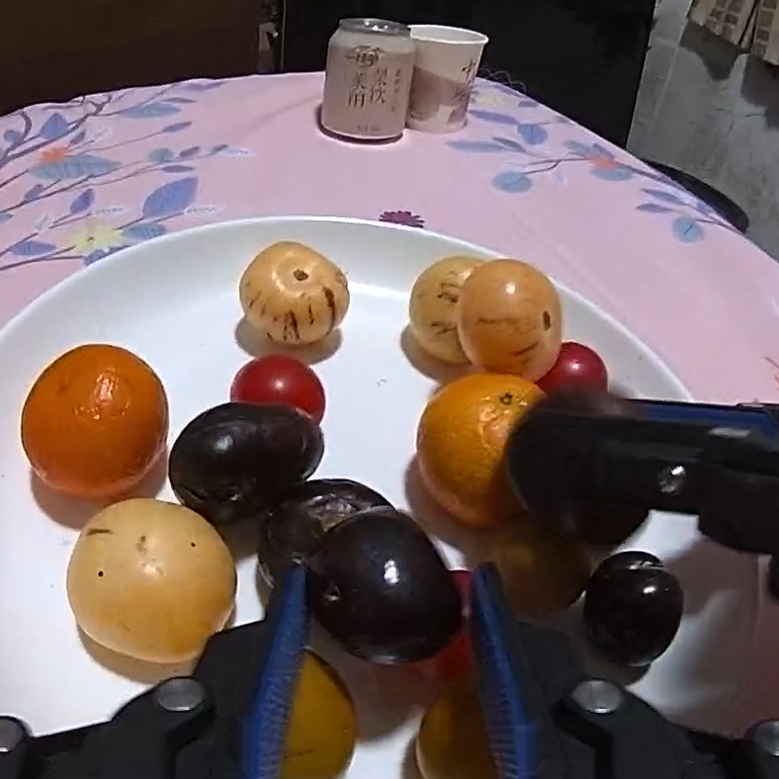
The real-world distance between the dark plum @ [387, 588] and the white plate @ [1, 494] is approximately 13 cm.
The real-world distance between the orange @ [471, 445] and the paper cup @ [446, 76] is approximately 38 cm.
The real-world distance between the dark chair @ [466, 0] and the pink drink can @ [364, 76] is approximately 100 cm.
